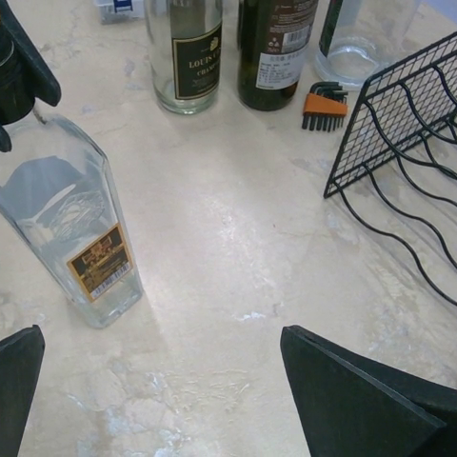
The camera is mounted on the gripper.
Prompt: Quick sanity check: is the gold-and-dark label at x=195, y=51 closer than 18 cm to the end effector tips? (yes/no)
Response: No.

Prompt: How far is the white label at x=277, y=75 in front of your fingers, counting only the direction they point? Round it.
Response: Close to 0.37 m.

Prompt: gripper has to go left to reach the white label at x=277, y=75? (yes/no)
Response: No.

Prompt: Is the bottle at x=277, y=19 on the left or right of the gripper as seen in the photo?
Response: Going by the photo, right.

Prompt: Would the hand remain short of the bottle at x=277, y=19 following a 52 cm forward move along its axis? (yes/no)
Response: No.

